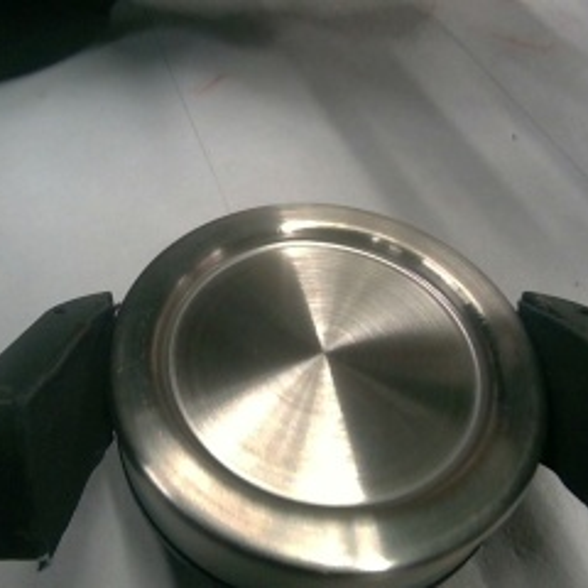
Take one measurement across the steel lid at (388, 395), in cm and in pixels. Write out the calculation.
Physical size ≈ 6.2 cm
Opposite edges: (113, 395), (540, 395)
Size in pixels = 540 − 113 = 427 px
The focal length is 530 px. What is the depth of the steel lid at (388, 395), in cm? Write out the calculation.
Depth = focal length × physical size / size in pixels = 530 × 6.2 / 427 = 7.7 cm
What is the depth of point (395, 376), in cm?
7.9
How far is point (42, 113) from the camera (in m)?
0.161
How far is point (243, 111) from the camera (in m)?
0.159
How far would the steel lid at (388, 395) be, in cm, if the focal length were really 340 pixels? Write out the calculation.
Depth = focal length × physical size / size in pixels = 340 × 6.2 / 427 = 4.9 cm
